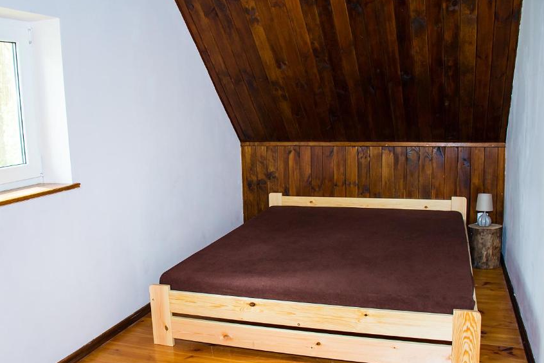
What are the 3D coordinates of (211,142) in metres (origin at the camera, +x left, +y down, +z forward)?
(0.48, -0.30, 4.19)

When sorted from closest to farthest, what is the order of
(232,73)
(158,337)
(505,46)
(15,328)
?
(15,328)
(158,337)
(505,46)
(232,73)

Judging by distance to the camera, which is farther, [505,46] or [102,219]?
[505,46]

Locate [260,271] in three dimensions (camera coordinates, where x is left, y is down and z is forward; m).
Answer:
(0.06, 0.45, 2.70)

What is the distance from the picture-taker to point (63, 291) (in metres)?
2.55

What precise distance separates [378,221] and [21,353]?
2.33m

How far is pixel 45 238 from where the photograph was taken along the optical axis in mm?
2446

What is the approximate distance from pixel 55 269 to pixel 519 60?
2886mm

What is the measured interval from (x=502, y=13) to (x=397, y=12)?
0.61 meters

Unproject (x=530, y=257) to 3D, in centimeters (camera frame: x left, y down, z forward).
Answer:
(-127, 38, 270)

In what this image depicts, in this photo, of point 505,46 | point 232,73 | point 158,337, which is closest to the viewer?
point 158,337

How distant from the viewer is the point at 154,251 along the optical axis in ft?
10.9

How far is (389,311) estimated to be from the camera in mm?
2351

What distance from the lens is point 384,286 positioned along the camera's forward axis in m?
2.44

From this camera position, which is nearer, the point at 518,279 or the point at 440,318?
the point at 440,318

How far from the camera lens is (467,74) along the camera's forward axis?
144 inches

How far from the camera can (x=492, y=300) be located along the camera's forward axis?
324 cm

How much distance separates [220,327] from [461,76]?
7.69 ft

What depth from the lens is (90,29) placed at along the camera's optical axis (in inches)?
108

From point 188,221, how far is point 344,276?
5.04ft

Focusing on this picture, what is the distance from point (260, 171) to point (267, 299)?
7.87 ft

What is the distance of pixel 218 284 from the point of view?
2622mm

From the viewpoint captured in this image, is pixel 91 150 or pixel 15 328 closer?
pixel 15 328
